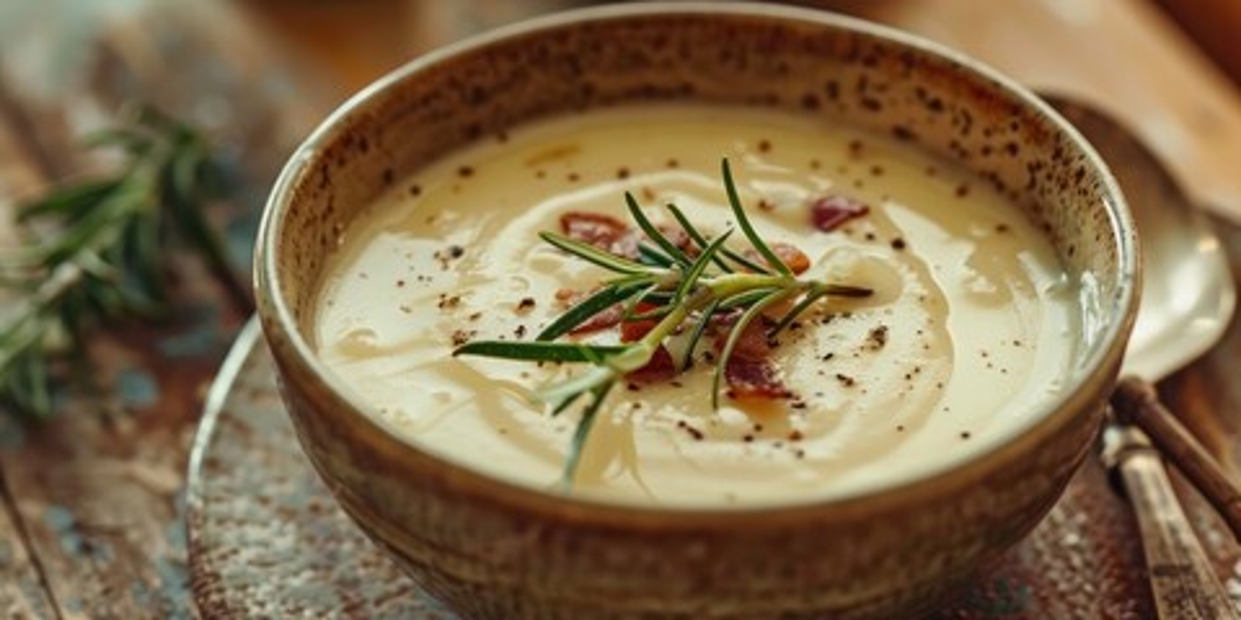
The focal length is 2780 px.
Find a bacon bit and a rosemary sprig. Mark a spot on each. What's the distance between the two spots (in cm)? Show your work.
Bacon bit: at (601, 233), depth ≈ 44.3 cm
Rosemary sprig: at (676, 306), depth ≈ 40.2 cm
Offset in the image plane ≈ 1.6 cm
Depth offset = 44.3 - 40.2 = 4.1 cm
Straight-line distance = √(offset in the image plane² + depth offset²) = √(1.6² + 4.1²) = 4.4 cm
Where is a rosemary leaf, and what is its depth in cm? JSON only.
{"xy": [738, 337], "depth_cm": 40.2}
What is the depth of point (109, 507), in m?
0.461
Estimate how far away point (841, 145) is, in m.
0.470
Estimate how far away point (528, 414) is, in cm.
39.6
